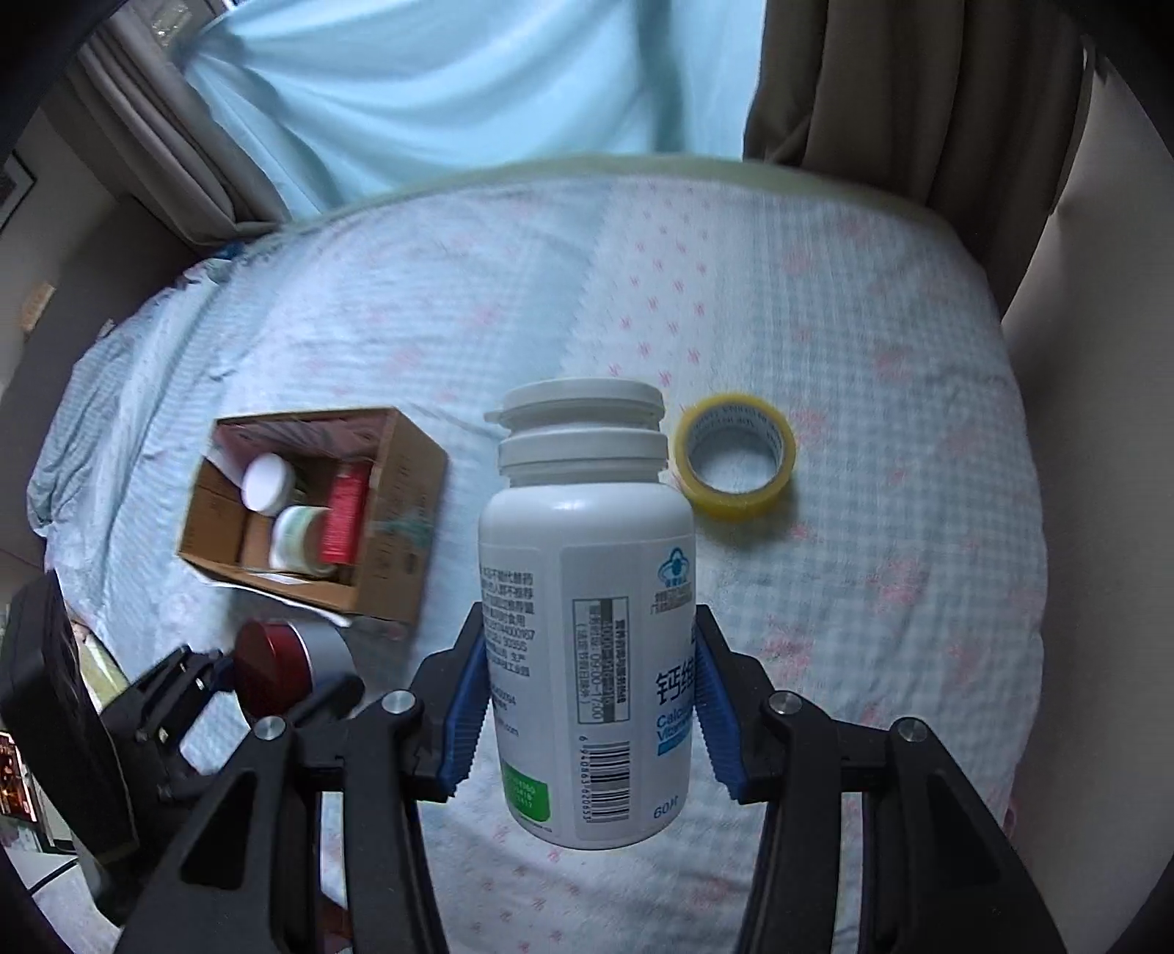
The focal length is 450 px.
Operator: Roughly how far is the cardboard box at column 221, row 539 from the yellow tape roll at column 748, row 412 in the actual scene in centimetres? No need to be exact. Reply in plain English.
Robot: The cardboard box at column 221, row 539 and the yellow tape roll at column 748, row 412 sit about 58 centimeters from each other.
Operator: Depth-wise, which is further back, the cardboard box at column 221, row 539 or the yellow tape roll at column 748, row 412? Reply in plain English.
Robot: Of the cardboard box at column 221, row 539 and the yellow tape roll at column 748, row 412, the one with the larger depth is the cardboard box.
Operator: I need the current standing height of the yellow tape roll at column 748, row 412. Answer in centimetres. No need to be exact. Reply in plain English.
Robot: As it sits, the yellow tape roll at column 748, row 412 is 3 centimeters tall.
